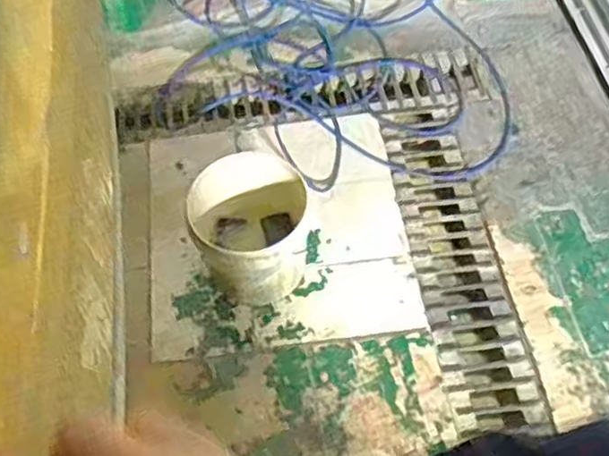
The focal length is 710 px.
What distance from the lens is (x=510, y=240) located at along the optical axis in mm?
1835

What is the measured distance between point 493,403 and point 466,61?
1.073m

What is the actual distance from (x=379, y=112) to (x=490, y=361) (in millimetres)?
794

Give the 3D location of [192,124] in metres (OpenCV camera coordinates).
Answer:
(-0.325, -0.302, 2.071)

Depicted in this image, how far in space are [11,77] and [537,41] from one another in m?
2.025

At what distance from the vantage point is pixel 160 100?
6.945 ft

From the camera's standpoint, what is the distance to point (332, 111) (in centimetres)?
207.5

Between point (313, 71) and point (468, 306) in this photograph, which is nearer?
point (468, 306)

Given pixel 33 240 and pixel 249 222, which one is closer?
pixel 33 240

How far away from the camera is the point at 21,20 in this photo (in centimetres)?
55.0

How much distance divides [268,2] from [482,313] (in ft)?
3.997

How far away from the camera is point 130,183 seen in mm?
1882

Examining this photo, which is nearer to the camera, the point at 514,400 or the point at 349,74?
the point at 514,400

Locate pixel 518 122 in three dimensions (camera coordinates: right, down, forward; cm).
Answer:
(60.8, -30.0, 204.5)

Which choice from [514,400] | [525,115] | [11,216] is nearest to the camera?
[11,216]

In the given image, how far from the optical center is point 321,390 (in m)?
1.598

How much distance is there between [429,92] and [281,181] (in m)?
0.699

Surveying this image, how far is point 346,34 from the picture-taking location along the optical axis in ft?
7.363

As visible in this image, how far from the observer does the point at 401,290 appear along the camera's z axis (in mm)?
1764

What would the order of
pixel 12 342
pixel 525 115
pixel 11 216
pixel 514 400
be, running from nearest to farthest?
pixel 12 342
pixel 11 216
pixel 514 400
pixel 525 115

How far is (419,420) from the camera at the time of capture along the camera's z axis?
61.47 inches

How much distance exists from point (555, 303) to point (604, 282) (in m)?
0.146

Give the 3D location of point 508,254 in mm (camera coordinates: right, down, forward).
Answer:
(513, 67, 1810)
